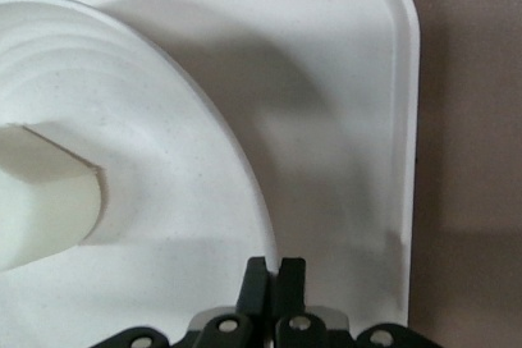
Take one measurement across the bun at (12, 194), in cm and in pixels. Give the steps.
True size ≈ 5.6 cm
Endpoints: (5, 125), (20, 265)
Apparent size = √((20 − 5)² + (265 − 125)²) = 141 px
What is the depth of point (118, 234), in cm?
20.7
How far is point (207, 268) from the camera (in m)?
0.194
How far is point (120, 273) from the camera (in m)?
0.209
